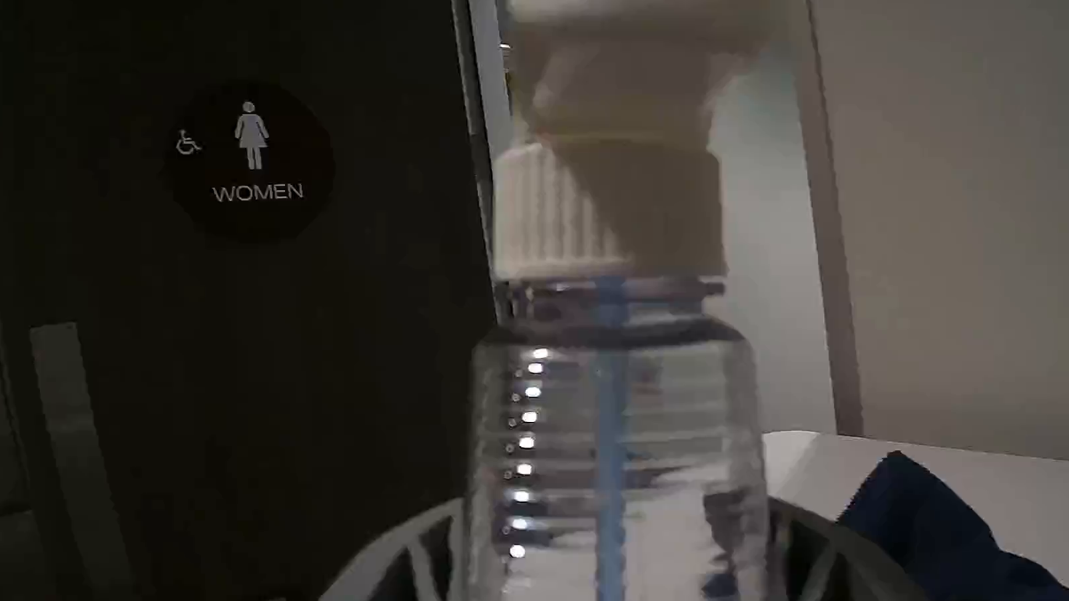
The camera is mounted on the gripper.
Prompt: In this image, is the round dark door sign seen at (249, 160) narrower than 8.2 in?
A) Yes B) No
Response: B) No

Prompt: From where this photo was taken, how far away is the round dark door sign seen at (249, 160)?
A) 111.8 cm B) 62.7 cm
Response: A) 111.8 cm

